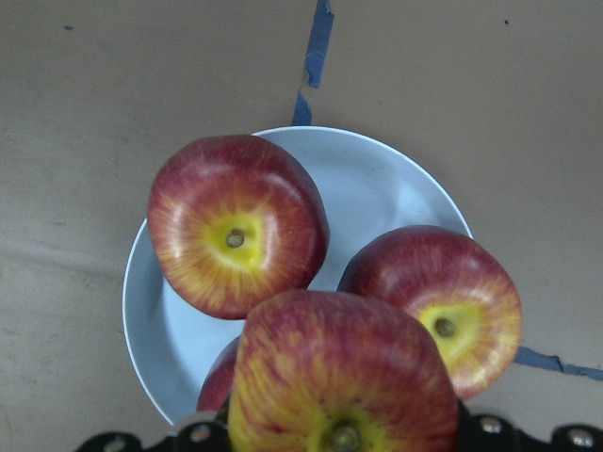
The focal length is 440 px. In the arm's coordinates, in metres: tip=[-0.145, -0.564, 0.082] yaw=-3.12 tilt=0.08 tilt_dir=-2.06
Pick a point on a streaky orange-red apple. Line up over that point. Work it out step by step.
Streaky orange-red apple: at (340, 372)
Where the gripper would land: (320, 326)
Gap right in the image ~ -0.003 m
Gap up in the image ~ 0.024 m, after correcting for the viewing angle (in raw pixels, the point is below the landing spot)
Image right, in the arm's axes = (cos(yaw), sin(yaw)) = (cos(-3.12), sin(-3.12)) = (-1.000, -0.022)
Image up, in the arm's axes = (-sin(yaw), cos(yaw)) = (0.022, -1.000)
Move = gap right * image right + gap up * image up = -0.003 * (-1.000, -0.022) + 0.024 * (0.022, -1.000) = (0.004, -0.024) m
New position = tip + move = (-0.145, -0.564) + (0.004, -0.024) = (-0.141, -0.588) m
Length of the move = sqrt(0.004**2 + (-0.024)**2) = 0.024 m
Lined up already (within 0.02 m)? 0.024 >= 0.02, so no
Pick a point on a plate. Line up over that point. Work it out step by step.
Plate: at (375, 192)
Where the gripper would land: (320, 326)
Gap right in the image ~ 0.030 m
Gap up in the image ~ 0.072 m
Image right, in the arm's axes = (cos(yaw), sin(yaw)) = (cos(-3.12), sin(-3.12)) = (-1.000, -0.022)
Image up, in the arm's axes = (-sin(yaw), cos(yaw)) = (0.022, -1.000)
Move = gap right * image right + gap up * image up = 0.030 * (-1.000, -0.022) + 0.072 * (0.022, -1.000) = (-0.028, -0.073) m
New position = tip + move = (-0.145, -0.564) + (-0.028, -0.073) = (-0.173, -0.637) m
Length of the move = sqrt((-0.028)**2 + (-0.073)**2) = 0.078 m
Lined up already (within 0.02 m)? 0.078 >= 0.02, so no
